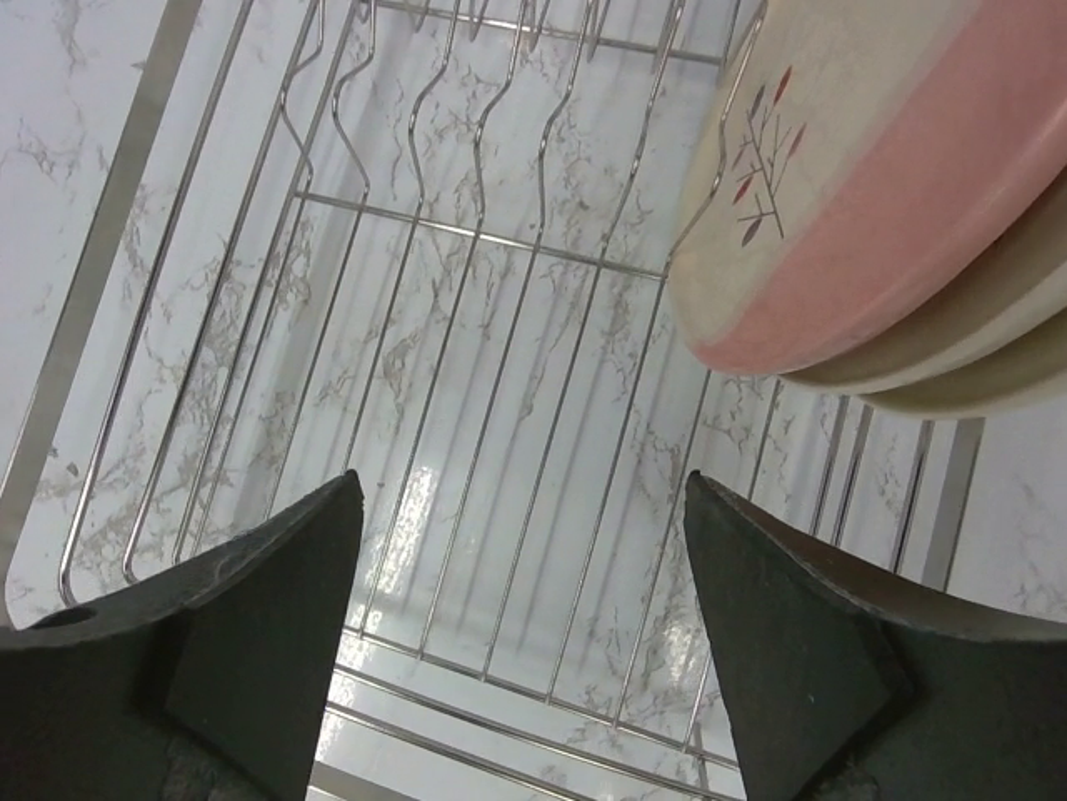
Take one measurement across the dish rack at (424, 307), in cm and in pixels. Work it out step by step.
Real span ≈ 33.3 cm
Opposite edges: (34, 399), (844, 399)
Apparent span = 844 - 34 = 810 px
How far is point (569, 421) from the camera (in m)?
0.319
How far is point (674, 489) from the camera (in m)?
0.307
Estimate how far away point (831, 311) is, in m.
0.174
